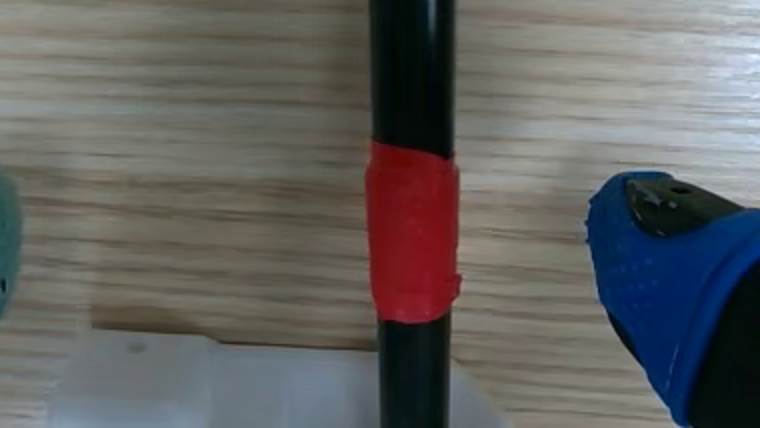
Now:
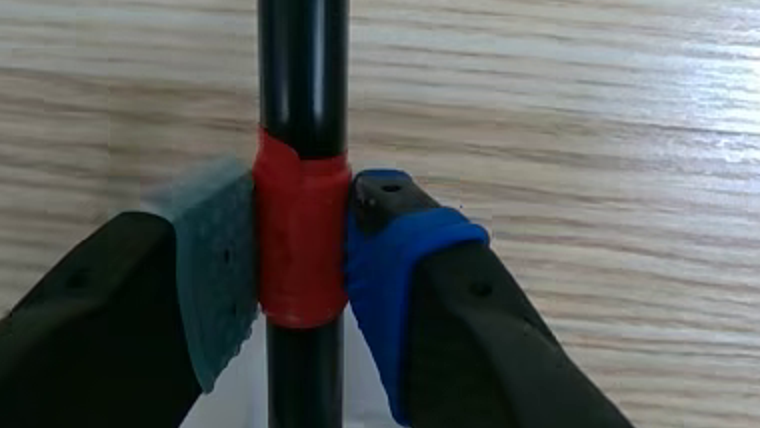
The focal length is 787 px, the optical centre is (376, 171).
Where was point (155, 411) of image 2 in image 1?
on the gripper
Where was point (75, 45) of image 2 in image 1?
[51, 138]
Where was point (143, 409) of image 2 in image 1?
on the gripper
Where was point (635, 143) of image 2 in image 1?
hidden
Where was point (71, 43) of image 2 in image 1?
[47, 136]
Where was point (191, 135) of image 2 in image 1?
[189, 226]
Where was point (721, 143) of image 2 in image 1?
out of view
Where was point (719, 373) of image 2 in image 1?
out of view
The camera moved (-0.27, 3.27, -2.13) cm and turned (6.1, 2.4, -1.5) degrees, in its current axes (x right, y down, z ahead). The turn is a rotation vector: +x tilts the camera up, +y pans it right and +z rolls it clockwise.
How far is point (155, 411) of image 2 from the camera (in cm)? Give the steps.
Match in image 1: it moves with the camera, so can't triangulate
Depth ≈ 9.2 cm
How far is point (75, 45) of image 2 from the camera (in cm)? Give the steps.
Match in image 1: (51, 138)
Lens distortion: small
Without the rotation = (51, 138) rotated by (-6.1, -2.4, 1.5) degrees = (11, 213)
Shift in y = 213 − 45 = 168 px
Pixels from centre = 213 − 171 = 42 px
Depth = (focal length × move down − pixels from centre × move ahead) / shift = (787 × 3.27 − 42 × (-2.13)) / 168 = (2573.49 − (-89.46)) / 168 = 2662.95 / 168 = 15.9 cm
